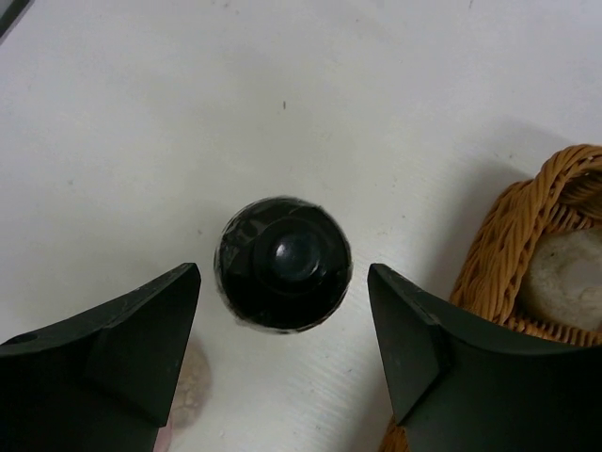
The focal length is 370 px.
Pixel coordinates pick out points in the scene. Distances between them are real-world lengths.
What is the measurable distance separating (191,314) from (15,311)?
17.9 centimetres

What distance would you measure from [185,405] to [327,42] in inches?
11.14

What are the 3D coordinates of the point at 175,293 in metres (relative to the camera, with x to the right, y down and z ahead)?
(-0.039, 0.021, 0.121)

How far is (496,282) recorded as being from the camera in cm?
20.3

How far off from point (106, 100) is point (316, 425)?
0.273 metres

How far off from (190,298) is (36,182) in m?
0.193

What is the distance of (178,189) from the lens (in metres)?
0.261

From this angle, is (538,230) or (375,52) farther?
(375,52)

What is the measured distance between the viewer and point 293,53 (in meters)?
0.282

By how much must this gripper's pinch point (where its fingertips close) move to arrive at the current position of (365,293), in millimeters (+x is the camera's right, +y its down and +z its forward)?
(55, 27, 108)

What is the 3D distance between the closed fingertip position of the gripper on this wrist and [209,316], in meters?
0.120

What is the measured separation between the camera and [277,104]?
0.901ft

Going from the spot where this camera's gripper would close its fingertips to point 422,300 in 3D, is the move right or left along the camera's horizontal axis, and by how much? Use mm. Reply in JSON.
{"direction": "right", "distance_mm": 40}

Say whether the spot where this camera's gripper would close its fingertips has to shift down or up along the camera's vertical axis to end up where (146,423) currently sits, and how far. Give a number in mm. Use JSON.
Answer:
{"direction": "down", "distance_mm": 35}

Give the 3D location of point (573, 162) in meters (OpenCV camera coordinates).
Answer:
(0.165, -0.041, 0.215)

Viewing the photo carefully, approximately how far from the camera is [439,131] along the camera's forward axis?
0.916 feet

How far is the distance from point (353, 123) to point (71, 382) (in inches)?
9.87

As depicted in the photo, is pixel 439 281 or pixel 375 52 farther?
pixel 375 52

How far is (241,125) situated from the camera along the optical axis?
27.0cm

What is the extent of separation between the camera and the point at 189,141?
266 mm

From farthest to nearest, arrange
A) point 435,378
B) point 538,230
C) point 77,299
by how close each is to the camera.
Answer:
point 77,299, point 538,230, point 435,378

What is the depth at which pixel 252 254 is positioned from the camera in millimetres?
140

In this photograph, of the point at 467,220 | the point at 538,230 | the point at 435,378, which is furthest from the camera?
the point at 467,220

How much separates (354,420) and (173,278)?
18.4cm

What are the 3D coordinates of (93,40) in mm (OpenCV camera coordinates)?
(-151, -144, 274)

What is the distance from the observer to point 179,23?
0.280 meters
